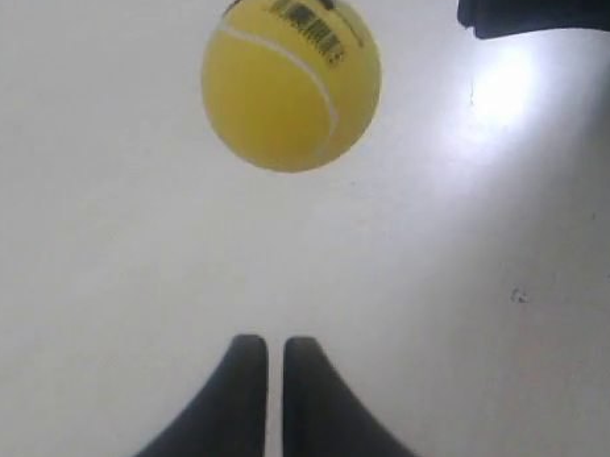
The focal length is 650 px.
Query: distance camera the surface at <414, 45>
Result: About 59.8 cm.
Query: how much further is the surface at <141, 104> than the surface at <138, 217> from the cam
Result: About 9.2 cm.
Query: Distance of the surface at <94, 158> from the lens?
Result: About 40.3 cm.
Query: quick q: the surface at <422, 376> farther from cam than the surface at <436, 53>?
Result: No.
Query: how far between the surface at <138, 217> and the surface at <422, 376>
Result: About 17.7 cm.
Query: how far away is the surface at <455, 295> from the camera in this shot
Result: About 35.8 cm.
